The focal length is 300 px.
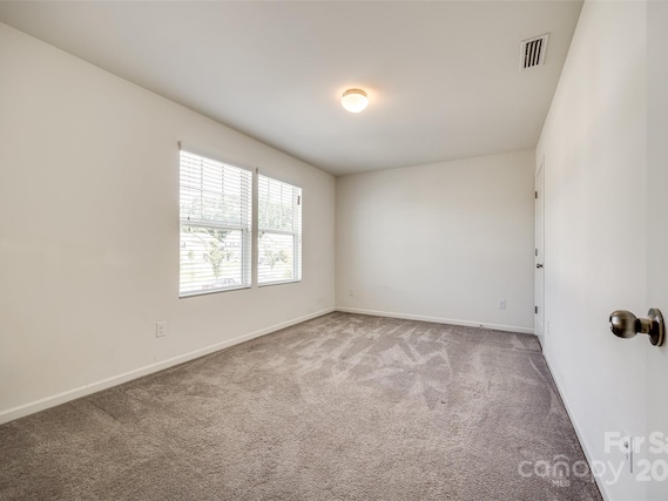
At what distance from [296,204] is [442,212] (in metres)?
2.21

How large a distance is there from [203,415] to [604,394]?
7.37ft

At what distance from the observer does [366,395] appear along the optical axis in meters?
2.23

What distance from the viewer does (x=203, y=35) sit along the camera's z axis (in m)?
2.00

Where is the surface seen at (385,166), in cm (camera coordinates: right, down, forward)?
(85, -135, 468)

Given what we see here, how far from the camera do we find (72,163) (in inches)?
88.5

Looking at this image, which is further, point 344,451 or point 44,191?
point 44,191

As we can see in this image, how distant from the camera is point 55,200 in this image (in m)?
2.18

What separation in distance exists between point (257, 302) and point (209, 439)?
2.06 metres

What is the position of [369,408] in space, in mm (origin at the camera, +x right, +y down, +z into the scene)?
(254, 1104, 2045)

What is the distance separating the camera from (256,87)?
2.57 metres

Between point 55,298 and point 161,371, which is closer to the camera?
point 55,298

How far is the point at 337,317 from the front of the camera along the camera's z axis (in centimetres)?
480

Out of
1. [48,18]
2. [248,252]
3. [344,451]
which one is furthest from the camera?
[248,252]

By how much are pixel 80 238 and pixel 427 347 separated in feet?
10.9

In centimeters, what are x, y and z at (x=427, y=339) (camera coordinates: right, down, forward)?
(117, 110, 358)

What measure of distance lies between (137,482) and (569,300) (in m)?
2.67

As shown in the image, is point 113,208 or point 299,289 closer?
point 113,208

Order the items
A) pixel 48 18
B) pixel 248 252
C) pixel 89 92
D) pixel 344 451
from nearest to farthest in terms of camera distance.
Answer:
pixel 344 451 < pixel 48 18 < pixel 89 92 < pixel 248 252

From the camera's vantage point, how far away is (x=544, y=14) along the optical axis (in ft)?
5.49

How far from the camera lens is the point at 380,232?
4.93m

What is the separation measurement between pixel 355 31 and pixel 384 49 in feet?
0.87

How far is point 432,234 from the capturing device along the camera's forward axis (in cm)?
447
